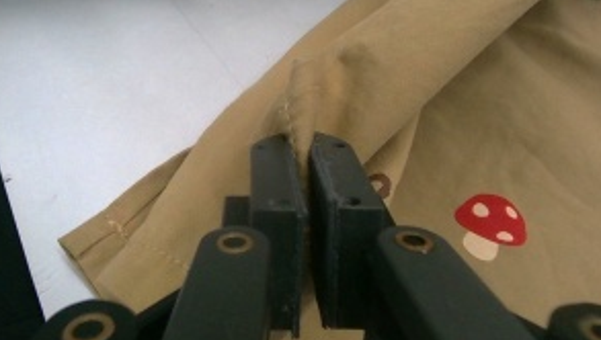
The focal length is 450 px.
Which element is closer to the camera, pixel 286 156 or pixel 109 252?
pixel 286 156

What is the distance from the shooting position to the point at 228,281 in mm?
62

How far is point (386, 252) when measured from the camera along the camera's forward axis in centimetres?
7.0

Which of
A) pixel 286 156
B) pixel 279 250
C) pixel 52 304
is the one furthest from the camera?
pixel 52 304

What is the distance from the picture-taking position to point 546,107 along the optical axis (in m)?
0.195

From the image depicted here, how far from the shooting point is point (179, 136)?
0.191 meters

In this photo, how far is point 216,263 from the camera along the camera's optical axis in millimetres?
65

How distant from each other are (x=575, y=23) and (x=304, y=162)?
0.188 metres

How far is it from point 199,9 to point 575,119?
7.28 inches

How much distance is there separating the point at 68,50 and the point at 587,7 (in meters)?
0.264

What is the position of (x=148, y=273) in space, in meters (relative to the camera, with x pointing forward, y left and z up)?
(0.149, 0.052, -0.035)

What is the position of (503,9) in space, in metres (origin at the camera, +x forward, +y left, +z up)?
(0.165, -0.073, 0.058)

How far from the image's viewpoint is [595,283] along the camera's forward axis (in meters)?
0.161

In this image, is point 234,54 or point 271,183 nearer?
point 271,183

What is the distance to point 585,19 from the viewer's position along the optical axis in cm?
22.6

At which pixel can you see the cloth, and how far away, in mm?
(540, 105), 196 mm

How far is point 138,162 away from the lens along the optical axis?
18.3cm

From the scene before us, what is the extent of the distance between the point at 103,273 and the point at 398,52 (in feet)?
0.410
